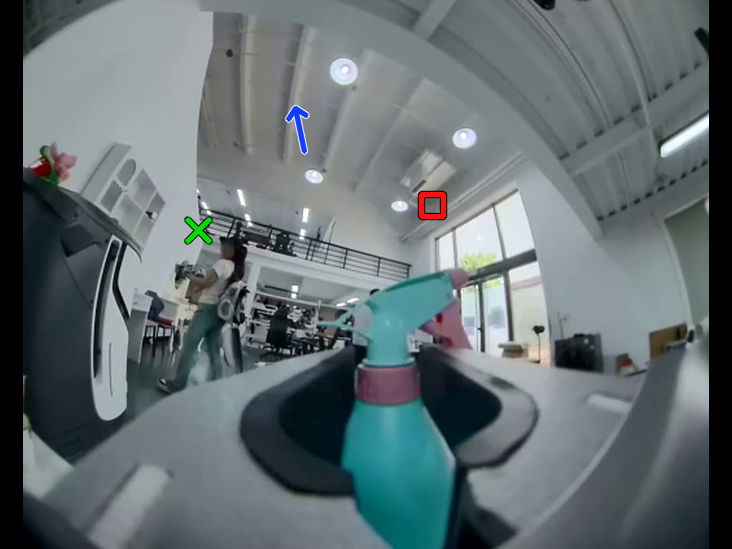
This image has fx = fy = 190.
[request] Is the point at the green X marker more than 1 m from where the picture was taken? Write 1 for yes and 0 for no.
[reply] 1
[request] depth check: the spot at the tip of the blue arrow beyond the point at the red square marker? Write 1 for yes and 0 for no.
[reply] 0
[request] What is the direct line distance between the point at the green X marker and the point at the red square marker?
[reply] ~6.2 m
